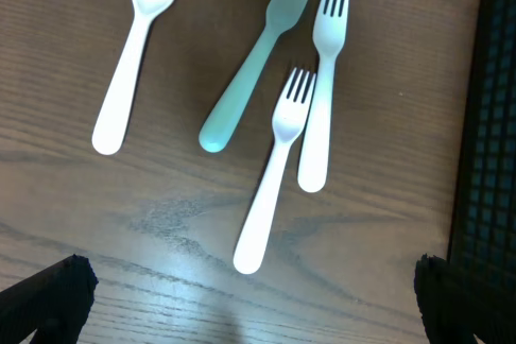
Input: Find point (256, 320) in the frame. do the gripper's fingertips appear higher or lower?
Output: higher
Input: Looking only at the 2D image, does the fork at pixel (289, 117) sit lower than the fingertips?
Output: no
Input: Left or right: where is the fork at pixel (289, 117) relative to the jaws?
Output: right
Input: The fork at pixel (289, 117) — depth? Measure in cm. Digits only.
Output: 26.6
